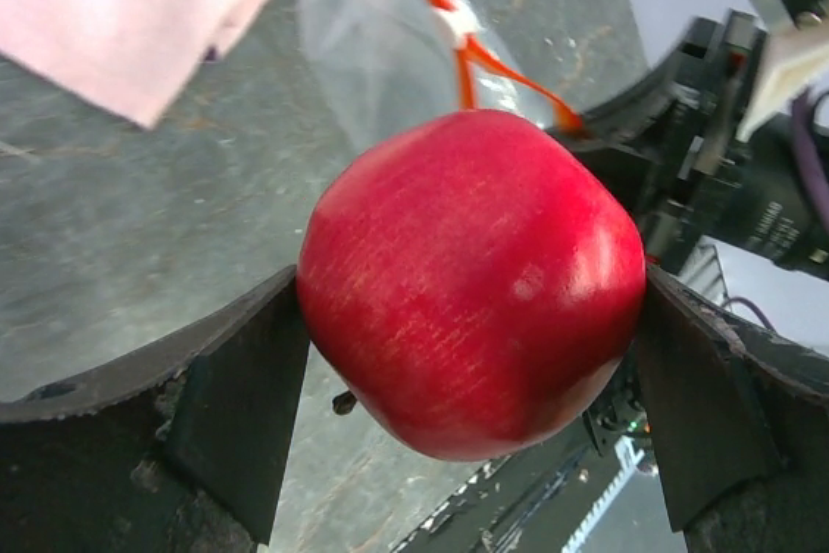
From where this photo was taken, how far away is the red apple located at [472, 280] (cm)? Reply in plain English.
Along the camera's viewing axis, the red apple located at [472, 280] is 10.4 cm out.
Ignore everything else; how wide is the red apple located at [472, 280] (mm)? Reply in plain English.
From the image, the width of the red apple located at [472, 280] is estimated at 72 mm.
